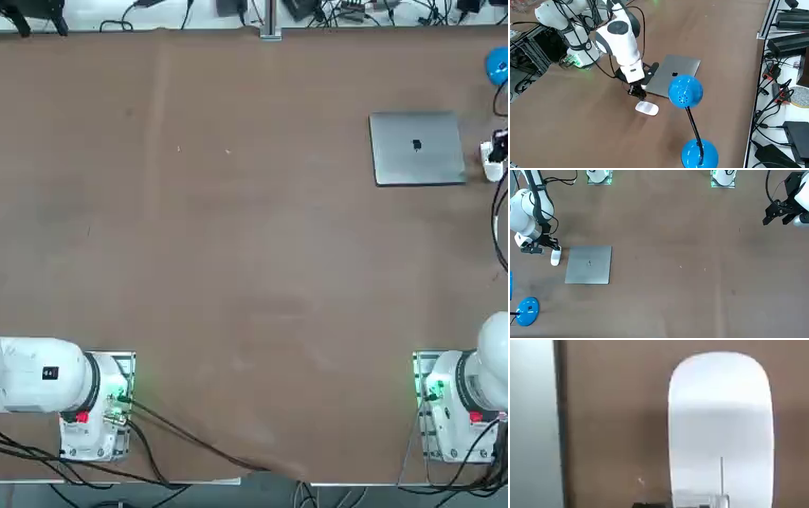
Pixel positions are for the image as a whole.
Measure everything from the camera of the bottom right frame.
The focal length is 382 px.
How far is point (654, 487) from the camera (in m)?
0.23
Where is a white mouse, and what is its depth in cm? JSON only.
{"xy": [721, 424], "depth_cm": 21.3}
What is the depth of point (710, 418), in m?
0.21
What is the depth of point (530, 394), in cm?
21.9
